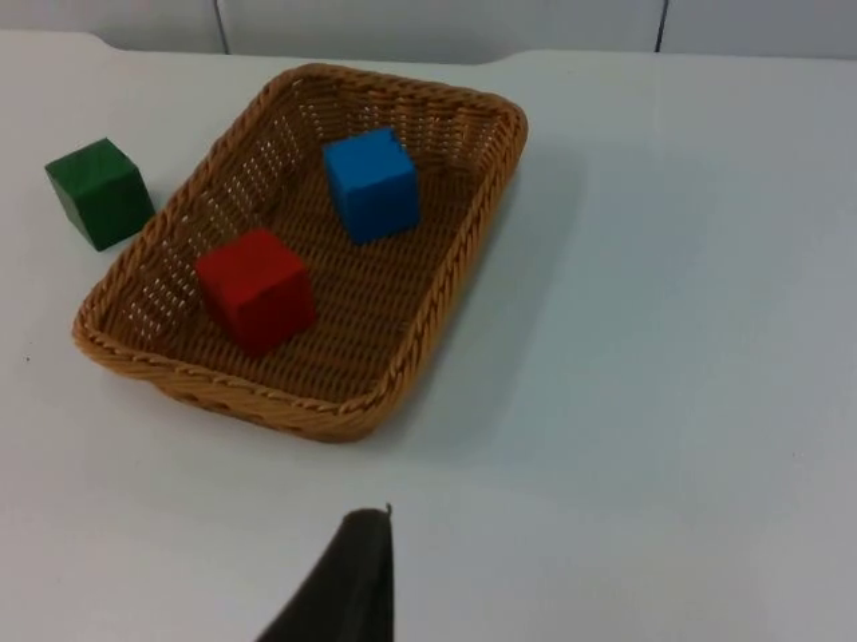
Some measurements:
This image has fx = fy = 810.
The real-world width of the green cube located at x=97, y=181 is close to 5.7 cm.
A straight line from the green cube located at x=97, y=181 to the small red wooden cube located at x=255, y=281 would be 16.6 cm long.
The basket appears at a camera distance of 48.4 cm.
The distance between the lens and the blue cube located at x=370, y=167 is 53.0 cm.
